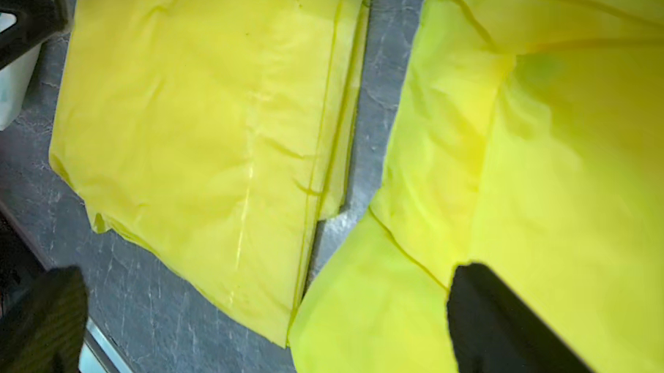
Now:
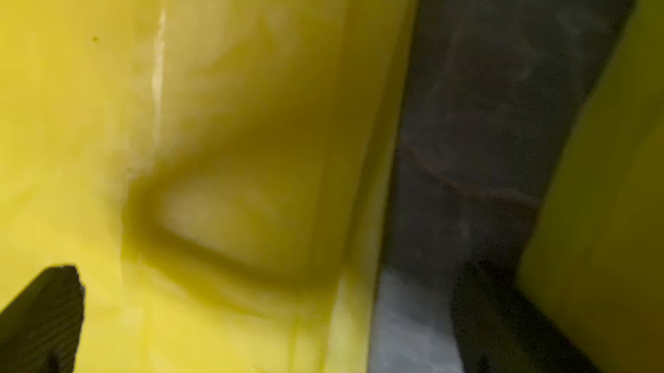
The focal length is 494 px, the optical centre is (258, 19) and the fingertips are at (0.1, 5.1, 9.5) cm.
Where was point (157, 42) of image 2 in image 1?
[270, 35]
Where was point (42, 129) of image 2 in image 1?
[220, 75]
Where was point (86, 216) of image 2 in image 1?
[233, 114]
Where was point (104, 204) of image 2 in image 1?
[242, 108]
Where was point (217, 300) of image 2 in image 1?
[284, 150]
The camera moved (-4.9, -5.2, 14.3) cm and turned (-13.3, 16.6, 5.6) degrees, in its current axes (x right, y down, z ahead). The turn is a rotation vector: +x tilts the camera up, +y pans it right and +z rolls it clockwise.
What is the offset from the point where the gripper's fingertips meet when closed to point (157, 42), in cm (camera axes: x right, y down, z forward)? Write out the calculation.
Same point in image 1: (270, 35)
Lens distortion: small
Without the rotation = (270, 35) rotated by (13.3, -16.6, -5.6) degrees = (118, -77)
Disparity in y = -77 - 42 = -119 px
Pixels from centre = -77 - 19 = -96 px
Depth = (focal length * move down - pixels from centre * move ahead) / disparity = (494 * (-5.2) - (-96) * 14.3) / (-119) = (-2568.8 - (-1372.8)) / (-119) = -1196 / (-119) = 10.1 cm
Right of the camera = (x - centre x) * depth / focal length = (157 - 258) * 10.1 / 494 = -2.1 cm
Down from the camera = (y - centre y) * depth / focal length = (42 - 19) * 10.1 / 494 = 0.5 cm
From the fingertips = (right, down, depth) - fingertips = (-2.1, 0.5, 10.1) - (0.1, 5.1, 9.5) = (-2.2, -4.6, 0.6) cm
Would closing now pinch that exact spot? no
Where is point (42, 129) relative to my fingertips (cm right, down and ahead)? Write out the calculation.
Same point in image 1: (220, 75)
Lens distortion: small
Without the rotation = (220, 75) rotated by (13.3, -16.6, -5.6) degrees = (68, -30)
Disparity in y = -30 - 129 = -159 px
Pixels from centre = -30 - 19 = -49 px
Depth = (focal length * move down - pixels from centre * move ahead) / disparity = (494 * (-5.2) - (-49) * 14.3) / (-159) = (-2568.8 - (-700.7)) / (-159) = -1868.1 / (-159) = 11.7 cm
Right of the camera = (x - centre x) * depth / focal length = (42 - 258) * 11.7 / 494 = -5.1 cm
Down from the camera = (y - centre y) * depth / focal length = (129 - 19) * 11.7 / 494 = 2.6 cm
From the fingertips = (right, down, depth) - fingertips = (-5.1, 2.6, 11.7) - (0.1, 5.1, 9.5) = (-5.2, -2.5, 2.2) cm
Would closing now pinch that exact spot? no
